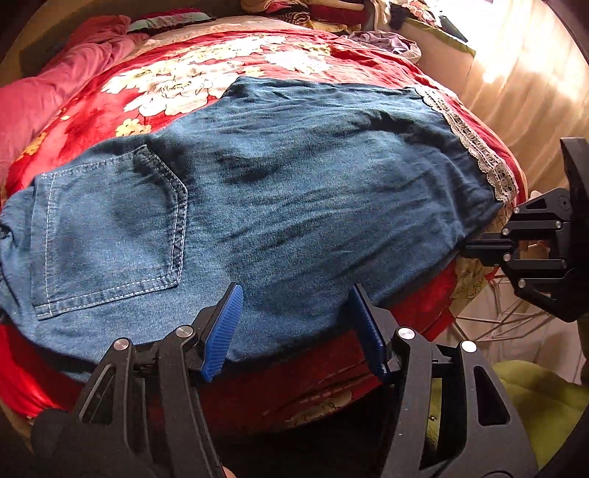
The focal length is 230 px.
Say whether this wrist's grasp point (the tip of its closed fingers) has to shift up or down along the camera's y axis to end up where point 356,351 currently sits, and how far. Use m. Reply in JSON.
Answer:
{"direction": "down", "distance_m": 0.043}

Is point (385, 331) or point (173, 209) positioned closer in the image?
point (385, 331)

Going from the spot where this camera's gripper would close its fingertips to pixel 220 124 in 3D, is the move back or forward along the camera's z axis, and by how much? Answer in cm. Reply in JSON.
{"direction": "forward", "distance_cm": 2.7}

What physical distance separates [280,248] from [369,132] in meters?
0.132

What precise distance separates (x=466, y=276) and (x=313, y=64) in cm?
36.8

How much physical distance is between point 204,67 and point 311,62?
177mm

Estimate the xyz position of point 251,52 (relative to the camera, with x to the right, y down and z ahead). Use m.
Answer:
(-0.074, -0.323, 0.301)

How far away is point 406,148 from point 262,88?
5.86 inches

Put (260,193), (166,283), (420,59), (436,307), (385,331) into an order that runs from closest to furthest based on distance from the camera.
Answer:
(385,331)
(166,283)
(260,193)
(436,307)
(420,59)

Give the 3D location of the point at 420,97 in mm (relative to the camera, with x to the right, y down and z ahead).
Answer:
(168, -181, 227)

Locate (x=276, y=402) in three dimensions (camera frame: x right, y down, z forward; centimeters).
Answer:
(-1.1, 10.8, 11.6)

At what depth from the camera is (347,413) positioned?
0.150 meters

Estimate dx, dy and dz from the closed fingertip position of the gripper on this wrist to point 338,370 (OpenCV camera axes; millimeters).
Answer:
(30, 57, 0)

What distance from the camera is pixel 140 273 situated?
0.100 m

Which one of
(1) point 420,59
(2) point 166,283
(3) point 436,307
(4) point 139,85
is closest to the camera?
(2) point 166,283

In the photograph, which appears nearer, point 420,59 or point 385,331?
point 385,331

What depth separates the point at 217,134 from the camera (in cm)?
15.0

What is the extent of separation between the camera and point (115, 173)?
11.5cm

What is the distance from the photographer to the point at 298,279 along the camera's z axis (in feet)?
0.384

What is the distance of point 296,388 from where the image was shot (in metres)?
0.121

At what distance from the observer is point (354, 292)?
108 millimetres

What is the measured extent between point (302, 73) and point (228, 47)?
207 mm

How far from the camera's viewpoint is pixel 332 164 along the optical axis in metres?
0.152

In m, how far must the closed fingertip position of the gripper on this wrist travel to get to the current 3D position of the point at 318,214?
0.049

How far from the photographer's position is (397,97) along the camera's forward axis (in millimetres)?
218

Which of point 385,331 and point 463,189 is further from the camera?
point 463,189

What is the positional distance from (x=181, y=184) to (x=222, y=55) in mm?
319
